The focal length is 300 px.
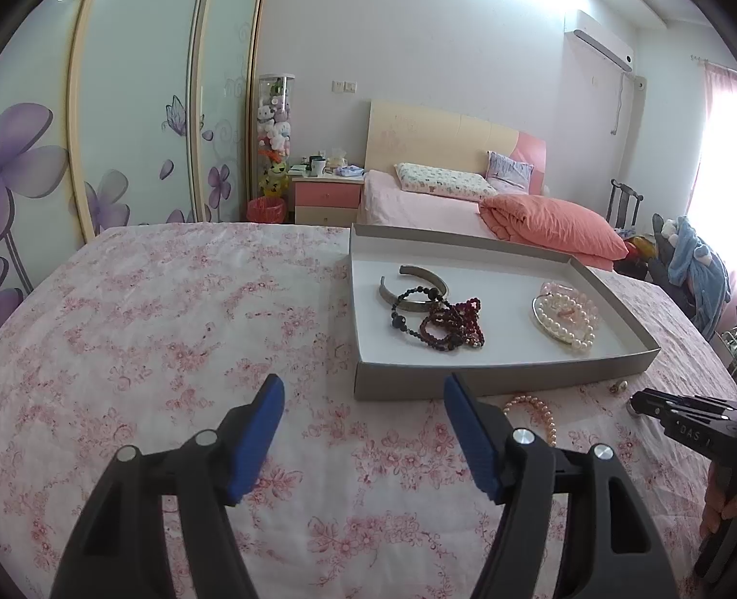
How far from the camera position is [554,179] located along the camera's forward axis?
7.019 ft

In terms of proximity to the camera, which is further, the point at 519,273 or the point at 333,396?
the point at 519,273

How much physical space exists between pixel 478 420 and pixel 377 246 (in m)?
0.268

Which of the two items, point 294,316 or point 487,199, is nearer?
point 294,316

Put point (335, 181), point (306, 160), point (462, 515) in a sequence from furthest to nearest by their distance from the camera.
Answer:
point (306, 160) → point (335, 181) → point (462, 515)

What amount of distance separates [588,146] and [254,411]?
10.336ft

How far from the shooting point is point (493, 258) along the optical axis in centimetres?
34.9

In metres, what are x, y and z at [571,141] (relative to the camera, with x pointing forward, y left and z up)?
(1.918, -1.827, 1.429)

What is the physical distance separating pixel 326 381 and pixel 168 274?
21.8 cm

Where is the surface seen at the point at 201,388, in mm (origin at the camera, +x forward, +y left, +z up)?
(165, 109, -58)

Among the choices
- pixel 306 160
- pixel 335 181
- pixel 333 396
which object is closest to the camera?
pixel 333 396

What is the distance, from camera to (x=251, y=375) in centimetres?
18.2

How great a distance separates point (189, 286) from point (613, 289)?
1.973 ft

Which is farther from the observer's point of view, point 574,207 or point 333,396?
point 574,207

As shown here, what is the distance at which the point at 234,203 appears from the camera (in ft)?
5.963

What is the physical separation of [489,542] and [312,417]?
0.126 m

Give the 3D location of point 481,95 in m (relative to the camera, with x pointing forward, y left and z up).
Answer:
(1.754, -0.868, 1.561)

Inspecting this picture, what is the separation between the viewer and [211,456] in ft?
0.204

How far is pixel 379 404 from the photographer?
177 mm

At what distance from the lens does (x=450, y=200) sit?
5.465 ft

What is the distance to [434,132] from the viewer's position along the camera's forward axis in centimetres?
187.8

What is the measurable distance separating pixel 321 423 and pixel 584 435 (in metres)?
0.190

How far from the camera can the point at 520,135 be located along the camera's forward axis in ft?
6.145
